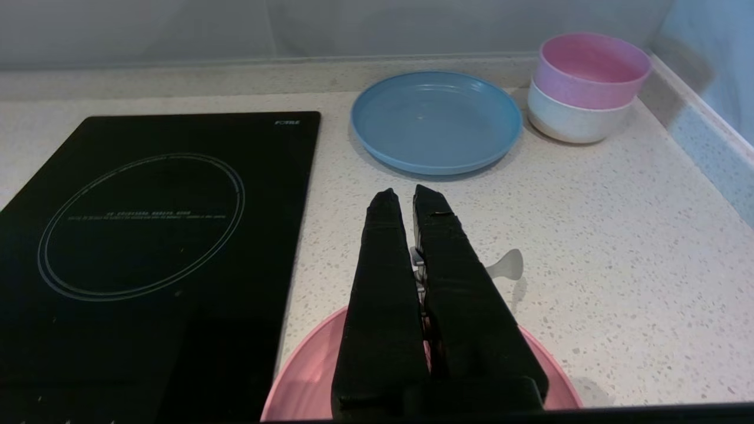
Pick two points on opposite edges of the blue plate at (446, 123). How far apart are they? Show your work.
Real span ≈ 19.7 cm
Opposite edges: (351, 123), (521, 123)
Span in the image = 521 − 351 = 170 px
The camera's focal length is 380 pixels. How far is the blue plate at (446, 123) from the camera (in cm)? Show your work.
Distance = focal length × real span / span in the image = 380 × 19.7 / 170 = 44.0 cm
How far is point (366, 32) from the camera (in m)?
0.517
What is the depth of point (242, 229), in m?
0.365
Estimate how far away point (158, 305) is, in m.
0.312
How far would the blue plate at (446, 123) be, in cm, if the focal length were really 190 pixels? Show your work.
Distance = focal length × real span / span in the image = 190 × 19.7 / 170 = 22.0 cm
